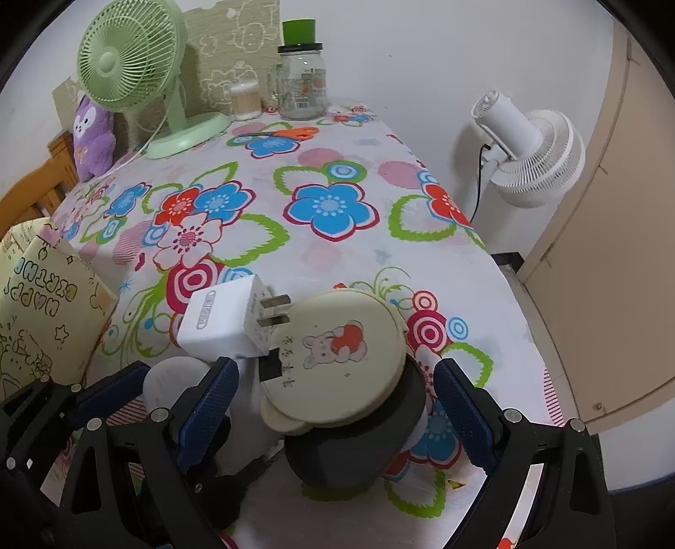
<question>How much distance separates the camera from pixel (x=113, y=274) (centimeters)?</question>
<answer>approximately 17.8 cm</answer>
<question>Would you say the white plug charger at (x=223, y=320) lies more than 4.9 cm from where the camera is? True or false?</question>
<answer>true</answer>
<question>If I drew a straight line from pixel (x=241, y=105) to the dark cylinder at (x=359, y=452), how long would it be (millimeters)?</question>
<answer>approximately 526 mm</answer>
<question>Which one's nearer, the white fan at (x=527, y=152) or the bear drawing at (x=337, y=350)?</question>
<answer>the bear drawing</answer>
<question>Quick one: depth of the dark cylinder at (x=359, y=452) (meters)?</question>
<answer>approximately 0.088 m</answer>
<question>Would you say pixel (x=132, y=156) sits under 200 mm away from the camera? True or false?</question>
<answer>false</answer>
